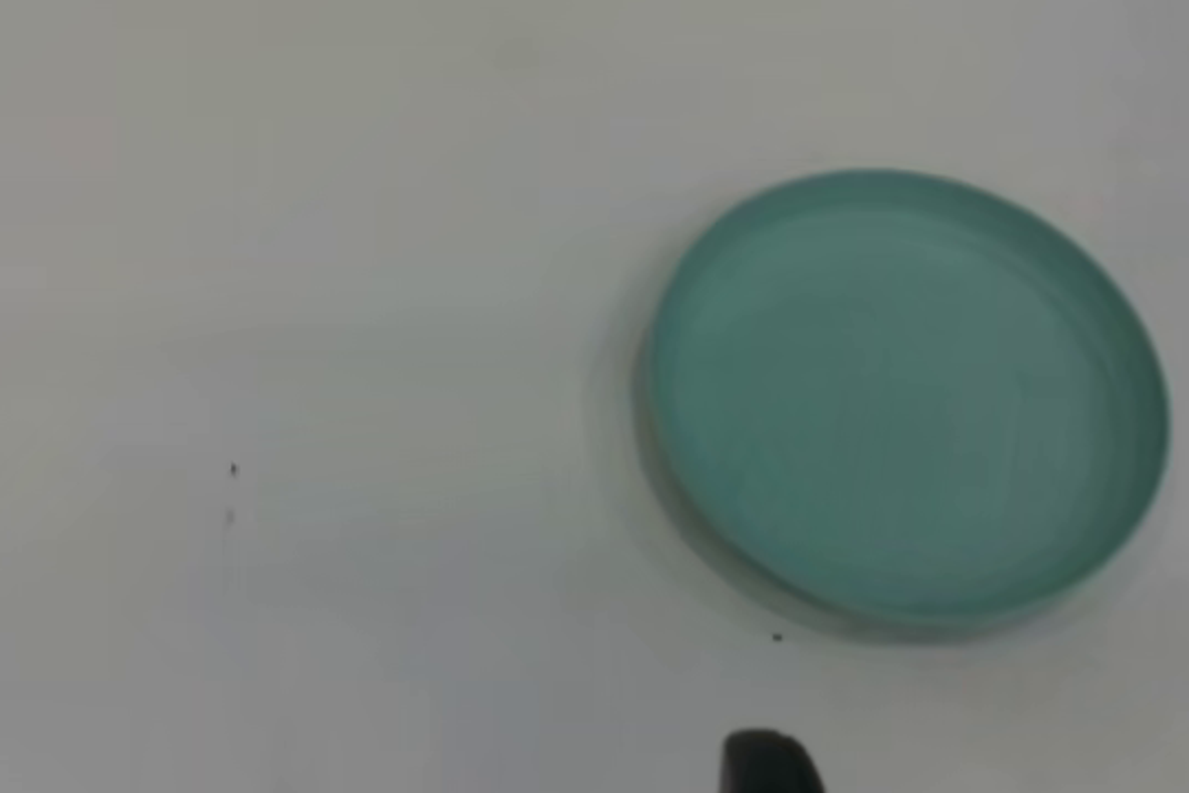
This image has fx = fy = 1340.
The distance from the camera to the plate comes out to five hundred twenty-five millimetres.
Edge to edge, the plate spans one hundred ninety-four millimetres.
